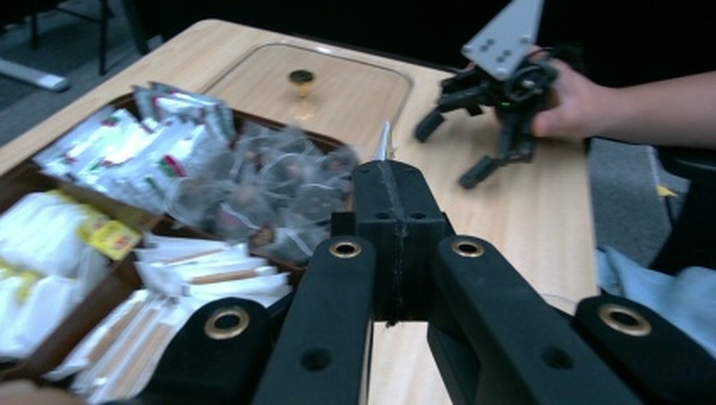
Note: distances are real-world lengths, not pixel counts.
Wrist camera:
How far is the point at (169, 154) away from the point at (44, 58)?
196.7 centimeters
Seen from the camera, which is farther off, the point at (188, 277) or the point at (169, 154)?
The point at (169, 154)
how far the point at (34, 291) from the point at (446, 73)
51.6 centimeters
